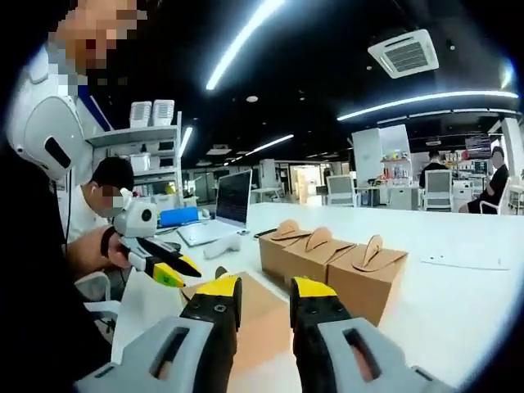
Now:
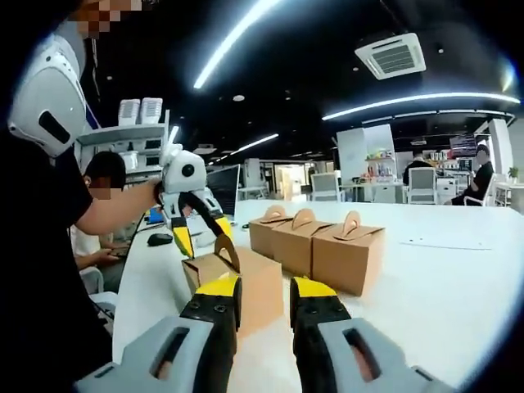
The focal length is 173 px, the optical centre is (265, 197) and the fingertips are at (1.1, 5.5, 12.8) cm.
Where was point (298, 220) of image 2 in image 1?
[313, 241]
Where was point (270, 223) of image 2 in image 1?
[282, 240]
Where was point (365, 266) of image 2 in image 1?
[385, 301]
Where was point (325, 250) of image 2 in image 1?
[342, 279]
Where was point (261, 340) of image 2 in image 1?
[268, 369]
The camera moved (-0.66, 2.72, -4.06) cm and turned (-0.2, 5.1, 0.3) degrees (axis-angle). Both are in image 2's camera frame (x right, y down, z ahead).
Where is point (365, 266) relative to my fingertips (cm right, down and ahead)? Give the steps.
Match in image 1: (385, 301)
Lens distortion: too large to triangulate
Estimated depth ≈ 18.9 cm
Right of the camera ≈ 13.4 cm
Down from the camera ≈ 9.2 cm
From the fingertips = (right, down, depth) - fingertips = (13.4, 9.2, 18.9) - (1.1, 5.5, 12.8) = (12.3, 3.7, 6.1) cm
Between the fingers? no
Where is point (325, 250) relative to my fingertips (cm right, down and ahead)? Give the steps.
Match in image 1: (342, 279)
Lens distortion: too large to triangulate
Estimated depth ≈ 24.1 cm
Right of the camera ≈ 9.1 cm
Down from the camera ≈ 7.9 cm
From the fingertips = (right, down, depth) - fingertips = (9.1, 7.9, 24.1) - (1.1, 5.5, 12.8) = (8.0, 2.4, 11.3) cm
Between the fingers? no
